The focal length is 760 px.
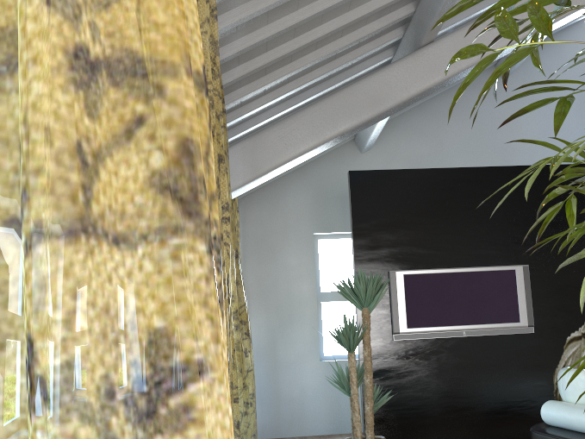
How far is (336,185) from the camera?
352 inches

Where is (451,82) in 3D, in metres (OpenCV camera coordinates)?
(1.25, -1.08, 5.97)

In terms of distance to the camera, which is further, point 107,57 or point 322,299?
point 107,57

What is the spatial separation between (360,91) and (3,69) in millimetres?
8920

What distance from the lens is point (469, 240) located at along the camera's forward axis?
7193 mm

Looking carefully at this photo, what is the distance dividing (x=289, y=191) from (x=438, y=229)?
226 cm

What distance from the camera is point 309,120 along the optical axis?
18.5ft

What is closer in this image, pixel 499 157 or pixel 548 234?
pixel 548 234

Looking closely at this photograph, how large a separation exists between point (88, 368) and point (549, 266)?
25.1 ft

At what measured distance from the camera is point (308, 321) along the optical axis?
341 inches

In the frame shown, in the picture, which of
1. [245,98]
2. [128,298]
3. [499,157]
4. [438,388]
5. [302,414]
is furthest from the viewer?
[128,298]

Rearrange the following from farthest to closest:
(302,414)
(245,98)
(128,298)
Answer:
(128,298), (302,414), (245,98)

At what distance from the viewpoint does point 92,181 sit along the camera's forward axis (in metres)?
11.1

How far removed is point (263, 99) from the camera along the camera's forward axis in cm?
585

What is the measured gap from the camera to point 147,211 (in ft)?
47.8

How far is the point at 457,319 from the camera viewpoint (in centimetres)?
701

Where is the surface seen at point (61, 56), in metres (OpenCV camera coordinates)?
(-3.60, -2.54, 12.18)

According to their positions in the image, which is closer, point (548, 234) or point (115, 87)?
point (548, 234)

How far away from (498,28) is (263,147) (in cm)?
433

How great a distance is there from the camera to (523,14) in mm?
5872

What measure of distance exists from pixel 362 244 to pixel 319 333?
6.44 feet

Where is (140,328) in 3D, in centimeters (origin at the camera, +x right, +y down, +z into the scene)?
(-263, 189, 1340)

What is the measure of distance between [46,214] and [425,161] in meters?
4.94
